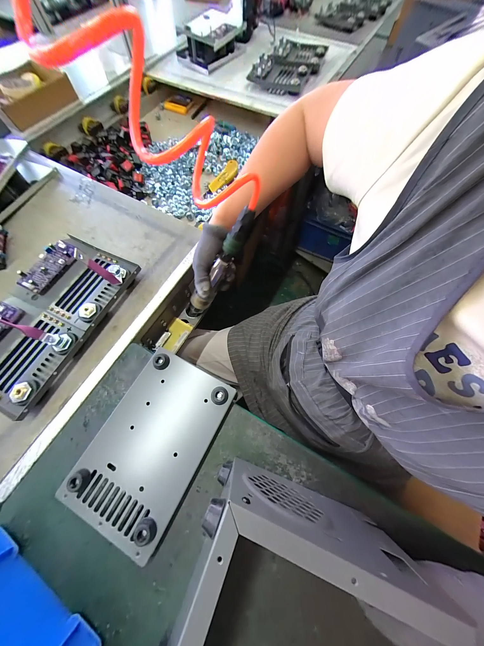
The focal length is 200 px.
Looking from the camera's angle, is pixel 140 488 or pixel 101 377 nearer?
pixel 140 488

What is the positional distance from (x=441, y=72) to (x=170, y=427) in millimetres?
484

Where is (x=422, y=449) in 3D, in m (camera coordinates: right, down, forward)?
(0.181, 0.127, 0.205)

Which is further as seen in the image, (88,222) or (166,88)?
(166,88)

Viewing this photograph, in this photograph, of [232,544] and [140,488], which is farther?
[140,488]

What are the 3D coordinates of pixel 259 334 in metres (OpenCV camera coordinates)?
(0.043, 0.029, 0.508)

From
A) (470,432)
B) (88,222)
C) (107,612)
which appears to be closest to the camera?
(470,432)

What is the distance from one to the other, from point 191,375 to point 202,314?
15.9 cm

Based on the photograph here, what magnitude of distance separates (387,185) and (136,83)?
0.240 meters

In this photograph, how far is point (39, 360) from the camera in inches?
13.31

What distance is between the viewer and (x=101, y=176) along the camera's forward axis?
0.572 metres

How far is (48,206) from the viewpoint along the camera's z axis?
482 millimetres

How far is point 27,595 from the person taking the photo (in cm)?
23.2

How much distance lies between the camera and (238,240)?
31.3cm

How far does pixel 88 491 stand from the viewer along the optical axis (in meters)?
0.270

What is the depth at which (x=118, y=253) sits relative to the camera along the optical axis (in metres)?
0.432

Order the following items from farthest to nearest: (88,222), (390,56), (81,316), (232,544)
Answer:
(390,56), (88,222), (81,316), (232,544)

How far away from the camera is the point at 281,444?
0.304 metres

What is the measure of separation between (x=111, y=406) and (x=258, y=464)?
9.54 inches

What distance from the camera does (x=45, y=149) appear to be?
1.933 feet

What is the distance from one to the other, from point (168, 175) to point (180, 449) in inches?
28.37

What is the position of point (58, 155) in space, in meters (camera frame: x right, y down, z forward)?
(-0.535, -0.489, 0.596)

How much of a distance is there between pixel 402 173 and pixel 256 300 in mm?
1075
